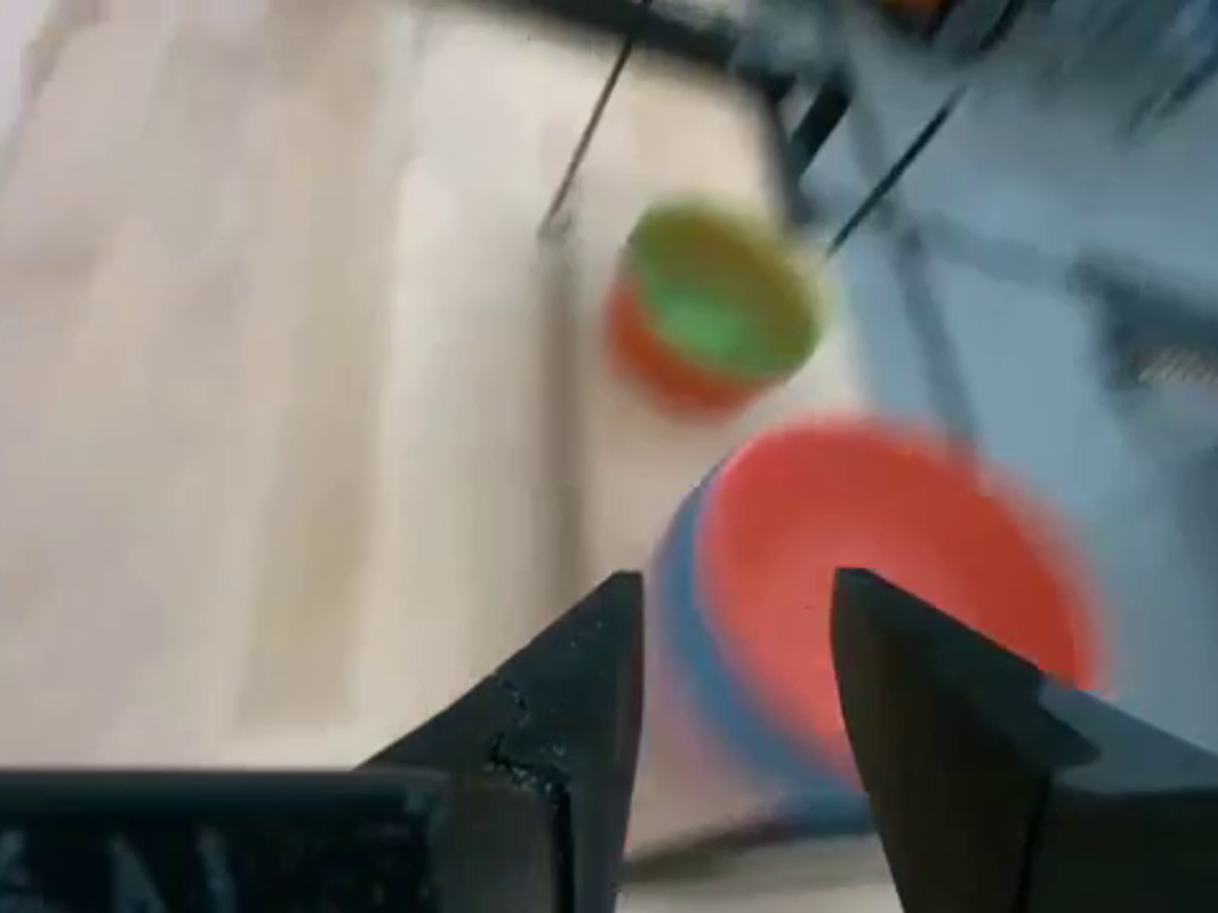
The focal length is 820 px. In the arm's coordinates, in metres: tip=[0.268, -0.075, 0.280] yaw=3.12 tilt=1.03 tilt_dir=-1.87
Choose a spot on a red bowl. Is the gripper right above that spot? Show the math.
Red bowl: pixel (846, 493)
Where the gripper would land: (376, 885)
Offset right in the image ≈ 0.144 m
Offset up in the image ≈ 0.141 m
Image right, in the arm's axes = (cos(yaw), sin(yaw)) = (cos(3.12), sin(3.12)) = (-1.000, 0.022)
Image up, in the arm's axes = (-sin(yaw), cos(yaw)) = (-0.022, -1.000)
Move = offset right × image right + offset up × image up = 0.144 × (-1.000, 0.022) + 0.141 × (-0.022, -1.000) = (-0.147, -0.138) m
New position = tip + move = (0.268, -0.075) + (-0.147, -0.138) = (0.121, -0.213) m
Distance to move = √((-0.147)² + (-0.138)²) = 0.202 m
Lined up (within 0.02 m)? 0.202 ≥ 0.02, so no
